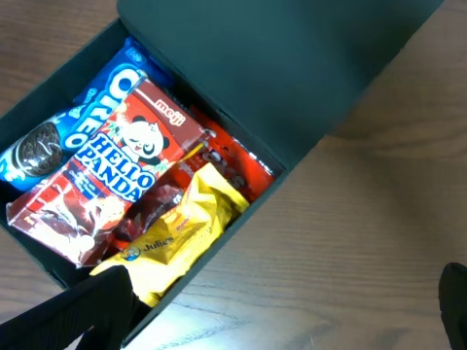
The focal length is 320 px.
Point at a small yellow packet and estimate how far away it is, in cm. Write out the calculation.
Position in the image: (159, 258)
Opposite edges: (154, 222), (193, 262)
Apparent size = sqrt((193 - 154)^2 + (262 - 222)^2) = 56 px
Real size: about 4.4 cm
Distance = focal length * real size / apparent size = 320 * 4.4 / 56 = 25.1 cm
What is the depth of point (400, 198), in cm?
34.1
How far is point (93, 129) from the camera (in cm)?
24.6
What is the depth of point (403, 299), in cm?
32.6
